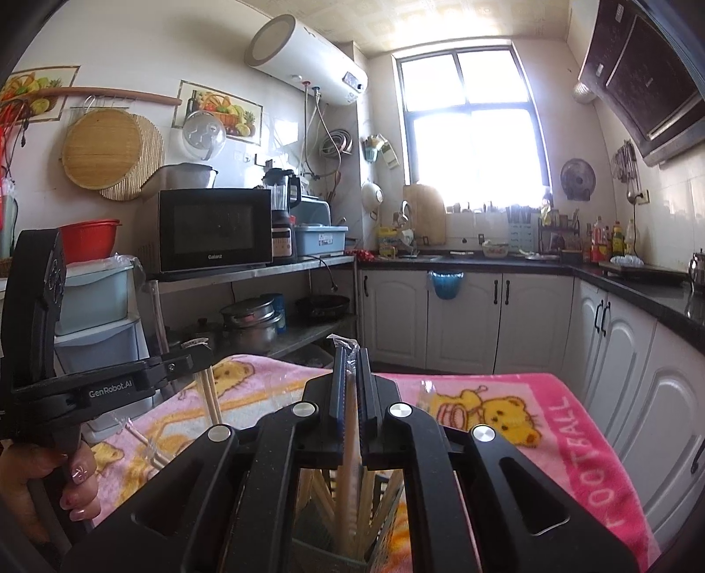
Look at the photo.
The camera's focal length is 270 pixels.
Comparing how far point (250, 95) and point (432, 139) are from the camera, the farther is point (432, 139).
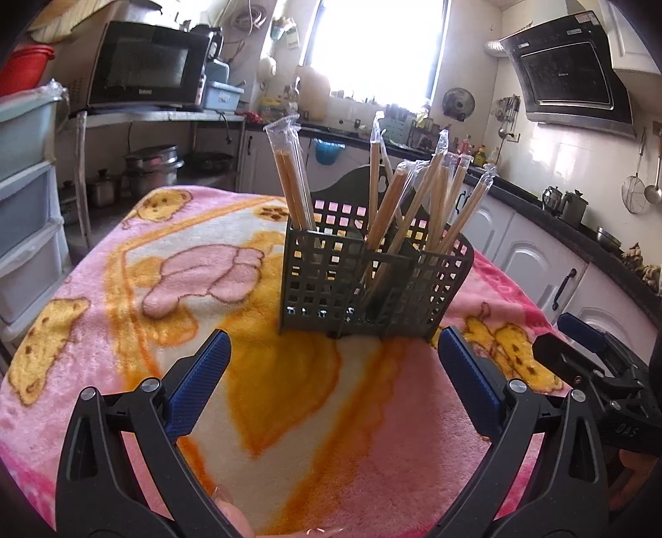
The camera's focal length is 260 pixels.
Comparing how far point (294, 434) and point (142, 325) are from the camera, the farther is point (142, 325).
